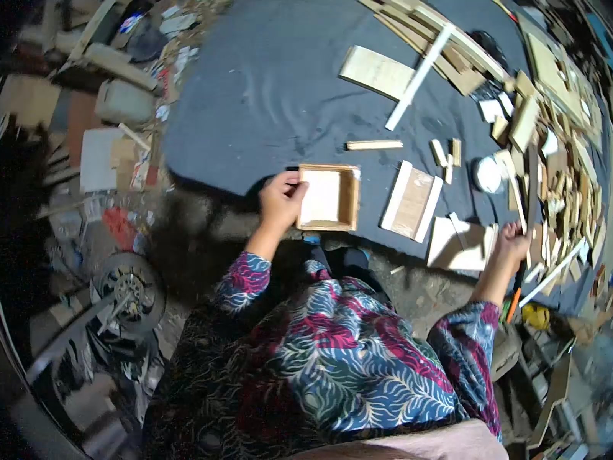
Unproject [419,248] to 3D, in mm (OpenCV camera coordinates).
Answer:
(259, 42, 495)

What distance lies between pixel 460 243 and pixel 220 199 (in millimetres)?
1227

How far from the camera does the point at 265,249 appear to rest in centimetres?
37.0

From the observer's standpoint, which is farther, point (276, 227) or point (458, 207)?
point (458, 207)

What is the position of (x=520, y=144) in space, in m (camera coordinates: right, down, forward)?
(0.530, -0.220, 0.372)

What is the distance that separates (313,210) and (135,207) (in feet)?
5.033

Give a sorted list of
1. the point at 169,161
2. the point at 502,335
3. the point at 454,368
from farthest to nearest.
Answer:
the point at 502,335 > the point at 169,161 > the point at 454,368

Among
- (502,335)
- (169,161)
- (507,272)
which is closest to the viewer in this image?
(507,272)

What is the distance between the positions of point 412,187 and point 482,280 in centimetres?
25.1

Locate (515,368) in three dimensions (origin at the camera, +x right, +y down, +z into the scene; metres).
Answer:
(1.500, 1.019, 0.958)

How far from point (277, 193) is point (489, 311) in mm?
426

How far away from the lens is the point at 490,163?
1.414ft

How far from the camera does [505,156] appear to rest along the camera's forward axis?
1.391 ft

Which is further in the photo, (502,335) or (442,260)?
(502,335)

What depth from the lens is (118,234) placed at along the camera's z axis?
4.501 ft

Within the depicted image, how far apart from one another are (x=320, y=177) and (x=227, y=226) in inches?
38.58

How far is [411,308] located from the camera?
1326 millimetres

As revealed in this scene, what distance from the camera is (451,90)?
42.3 cm

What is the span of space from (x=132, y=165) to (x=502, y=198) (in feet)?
6.385

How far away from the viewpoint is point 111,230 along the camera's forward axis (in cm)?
136.2

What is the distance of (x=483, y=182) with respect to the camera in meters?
0.438

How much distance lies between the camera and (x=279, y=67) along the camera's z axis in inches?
18.11
